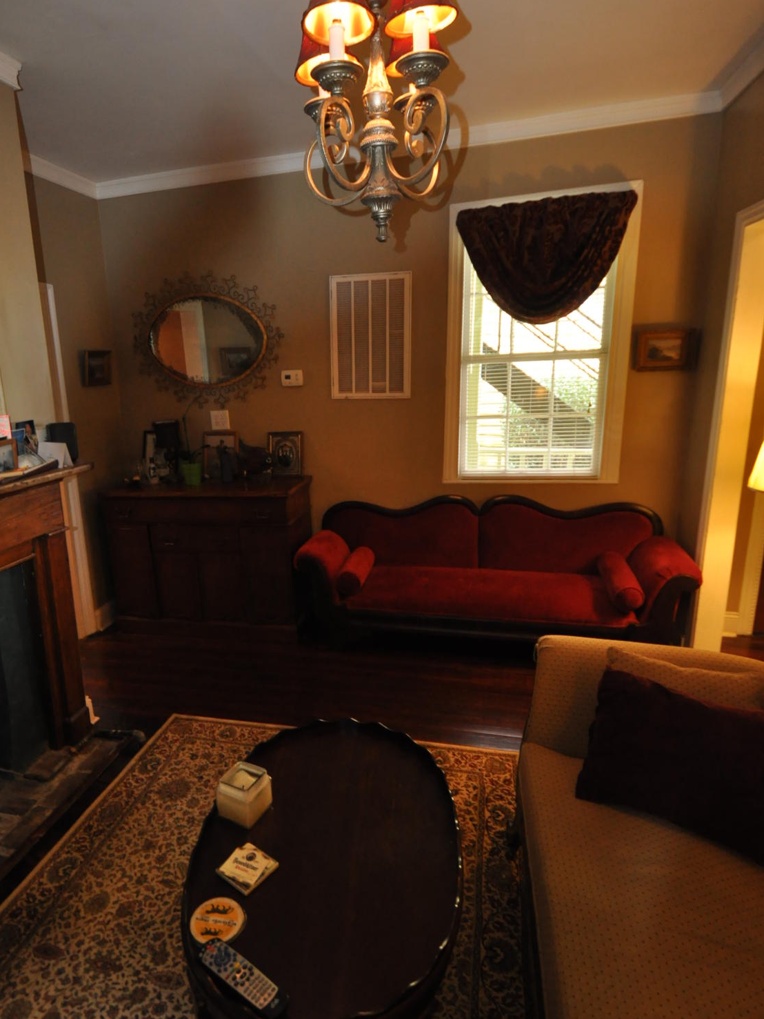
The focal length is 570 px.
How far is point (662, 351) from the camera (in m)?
2.843
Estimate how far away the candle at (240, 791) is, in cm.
138.8
